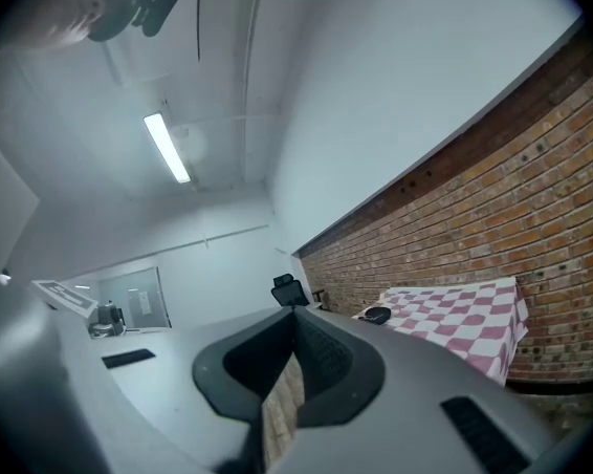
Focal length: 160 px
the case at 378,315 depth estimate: 0.73 metres
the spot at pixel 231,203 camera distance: 3.03 metres
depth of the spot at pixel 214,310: 2.47 metres
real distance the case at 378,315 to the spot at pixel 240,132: 2.68 metres
